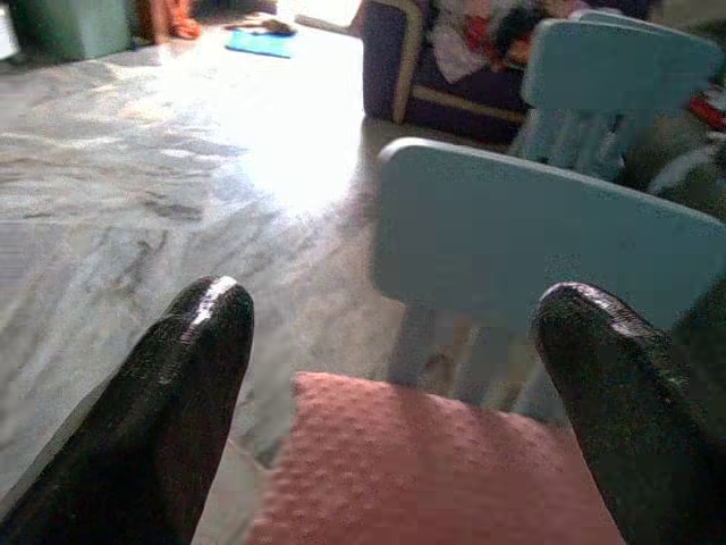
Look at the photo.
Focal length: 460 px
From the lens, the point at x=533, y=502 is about 49.6 cm away.
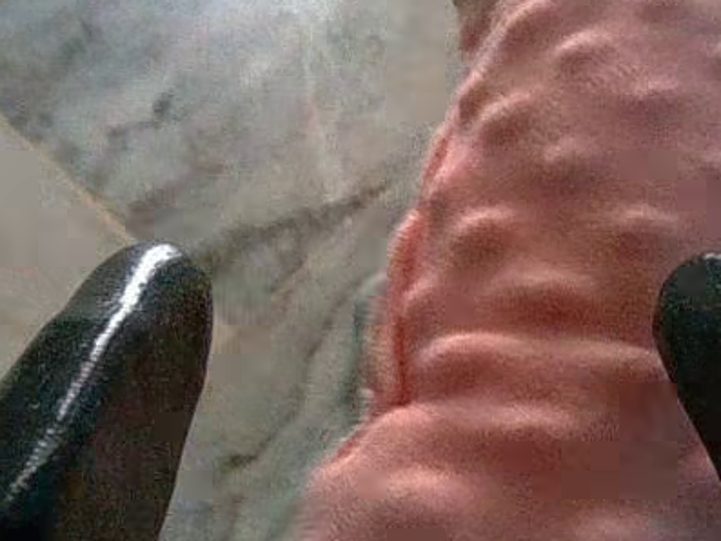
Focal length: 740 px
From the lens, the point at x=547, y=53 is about 15.7 cm away.
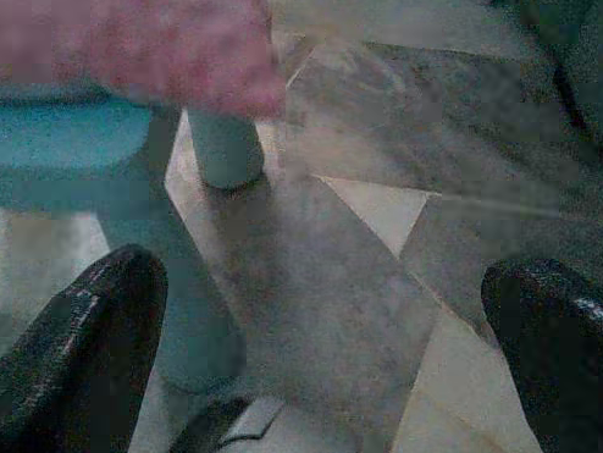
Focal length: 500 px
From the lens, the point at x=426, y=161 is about 69.7 cm away.
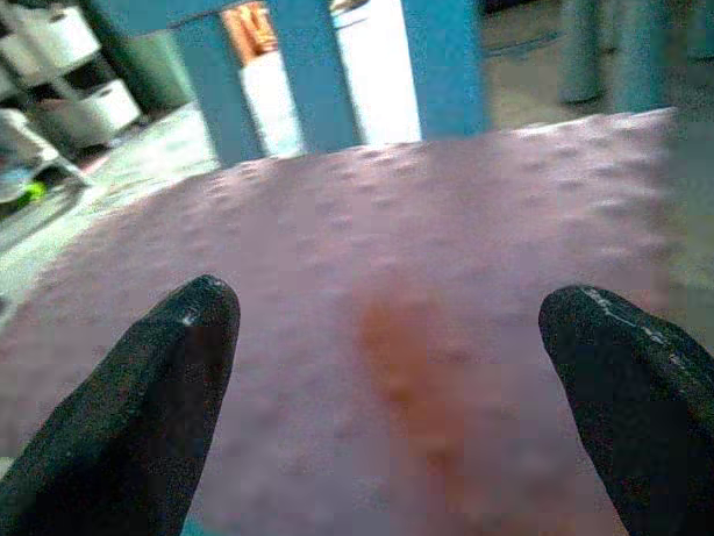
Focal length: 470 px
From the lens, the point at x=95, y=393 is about 6.4 cm away.
